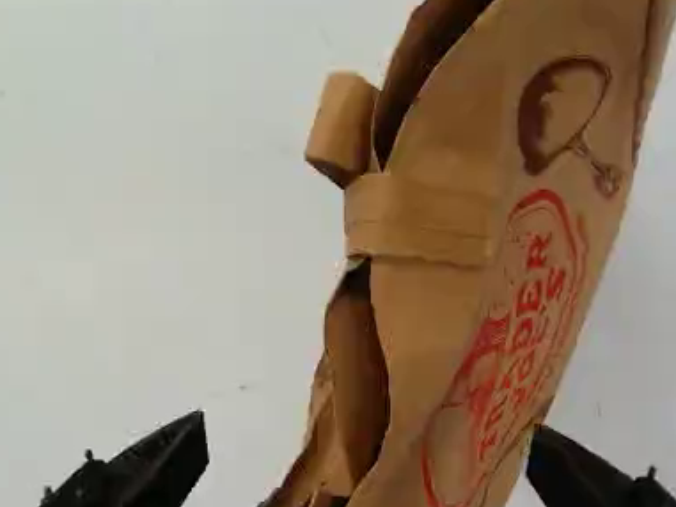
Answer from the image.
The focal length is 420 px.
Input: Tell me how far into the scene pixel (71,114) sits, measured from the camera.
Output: 499 millimetres
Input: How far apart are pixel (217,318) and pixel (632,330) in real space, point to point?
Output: 390 millimetres
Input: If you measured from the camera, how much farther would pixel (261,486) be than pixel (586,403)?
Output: 75 millimetres
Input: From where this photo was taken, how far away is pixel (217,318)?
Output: 445 millimetres
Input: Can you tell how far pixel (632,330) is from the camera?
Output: 343 millimetres
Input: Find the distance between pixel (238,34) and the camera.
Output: 453 millimetres
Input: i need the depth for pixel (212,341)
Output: 445 millimetres
